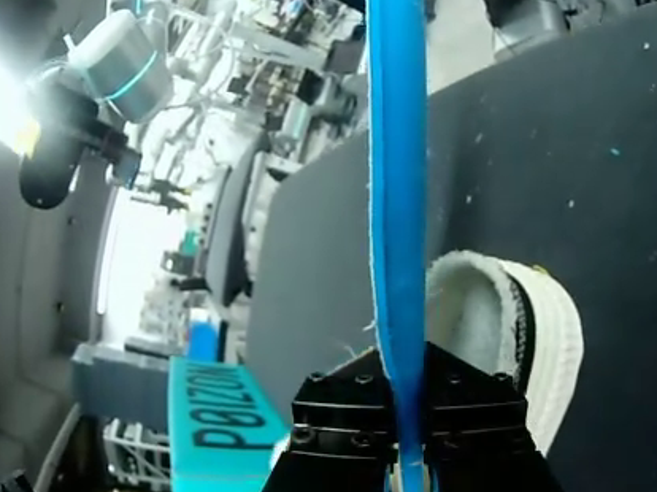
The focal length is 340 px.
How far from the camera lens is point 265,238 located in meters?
0.677

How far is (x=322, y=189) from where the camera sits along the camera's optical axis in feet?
1.435

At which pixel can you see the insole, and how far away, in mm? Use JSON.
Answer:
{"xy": [397, 123], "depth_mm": 60}

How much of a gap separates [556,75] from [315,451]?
0.214 meters

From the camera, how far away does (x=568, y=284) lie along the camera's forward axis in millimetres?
124

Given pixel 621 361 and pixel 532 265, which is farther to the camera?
pixel 532 265

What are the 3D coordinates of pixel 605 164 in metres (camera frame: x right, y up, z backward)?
(0.126, 0.038, -0.113)

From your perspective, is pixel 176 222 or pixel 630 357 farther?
pixel 176 222

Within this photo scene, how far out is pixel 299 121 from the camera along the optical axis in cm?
312.4

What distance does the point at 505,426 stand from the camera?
0.068 meters

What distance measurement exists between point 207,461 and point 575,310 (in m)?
0.334

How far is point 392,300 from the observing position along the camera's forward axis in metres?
0.074

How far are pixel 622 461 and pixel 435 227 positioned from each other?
0.603ft

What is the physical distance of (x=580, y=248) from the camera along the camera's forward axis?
0.398ft

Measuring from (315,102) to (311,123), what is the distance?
3.010 ft

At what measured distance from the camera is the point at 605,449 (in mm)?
85

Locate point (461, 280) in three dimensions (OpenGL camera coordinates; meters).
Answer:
(0.055, -0.015, -0.133)

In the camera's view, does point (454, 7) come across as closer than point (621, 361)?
No
